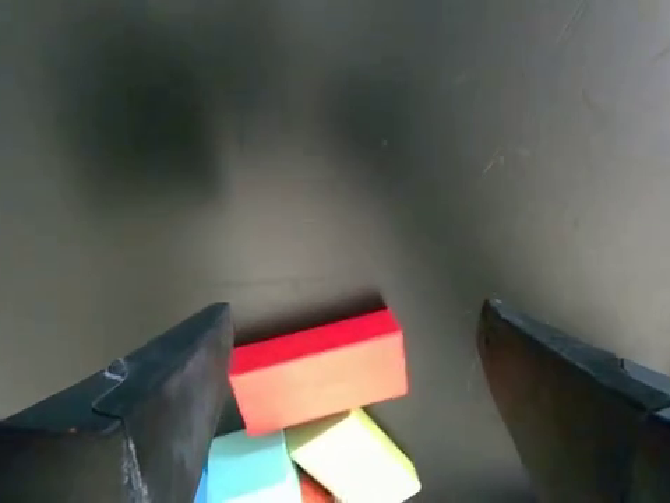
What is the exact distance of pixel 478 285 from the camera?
17.4 centimetres

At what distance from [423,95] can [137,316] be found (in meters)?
0.114

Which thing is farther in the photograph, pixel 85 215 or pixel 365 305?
pixel 365 305

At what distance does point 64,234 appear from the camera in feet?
0.434

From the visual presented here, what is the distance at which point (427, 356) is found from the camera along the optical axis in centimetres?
18.6

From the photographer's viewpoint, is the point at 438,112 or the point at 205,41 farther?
the point at 438,112

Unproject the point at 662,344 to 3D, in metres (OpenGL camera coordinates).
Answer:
(0.152, -0.043, -0.214)

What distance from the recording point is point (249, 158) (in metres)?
0.133

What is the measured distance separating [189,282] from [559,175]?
130 millimetres

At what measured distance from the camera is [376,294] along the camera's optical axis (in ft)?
0.544

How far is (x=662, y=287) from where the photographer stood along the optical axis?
19.6cm

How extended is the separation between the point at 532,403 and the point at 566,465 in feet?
0.040

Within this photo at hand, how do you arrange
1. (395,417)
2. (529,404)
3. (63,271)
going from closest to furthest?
(529,404) → (63,271) → (395,417)

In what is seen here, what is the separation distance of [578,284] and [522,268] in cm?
2.9

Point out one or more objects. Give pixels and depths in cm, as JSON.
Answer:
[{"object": "red block", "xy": [318, 370], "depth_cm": 15.4}]

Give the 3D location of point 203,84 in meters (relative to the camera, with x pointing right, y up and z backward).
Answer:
(-0.035, 0.045, -0.121)

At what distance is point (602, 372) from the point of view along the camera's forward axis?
73mm

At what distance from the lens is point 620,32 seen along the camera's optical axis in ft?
0.458
